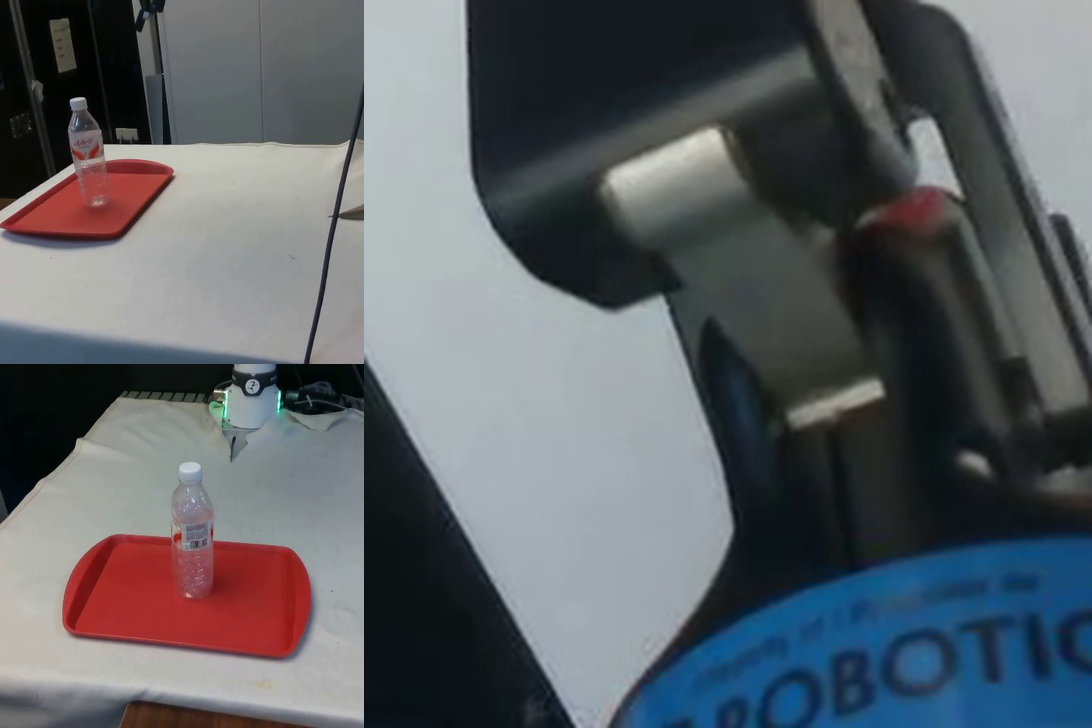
**The spot at pixel 409,619 is it farther from camera than the spot at pixel 656,643?**
yes

**Estimate the true distance between the spot at pixel 656,643 and the spot at pixel 375,480. Roughly is fine. Reply in plain English.**
They're about 1.17 metres apart.

**Estimate the camera's range to the spot at pixel 434,345. Roughly is fine. Reply in plain English.**
That's 0.78 metres.

**Depth of the spot at pixel 579,490 from the viewer? Roughly is fine. Reply in plain English.**
It's 0.79 metres away.

**what depth is the spot at pixel 516,357 at
Roughly is fine. Reply in plain English.**
0.77 metres, roughly.

**Could you estimate how far the spot at pixel 375,480 is from the camera? Roughly is fine. Reply in plain English.**
That's 1.94 metres.

**How far away from the viewer does the spot at pixel 560,533 sit? Roughly is fine. Reply in plain English.**
0.80 metres or so.

**How long would a straight line from the spot at pixel 560,533 to the spot at pixel 409,619 be? Roughly is fine. Reply in plain English.**
It's about 1.26 metres.

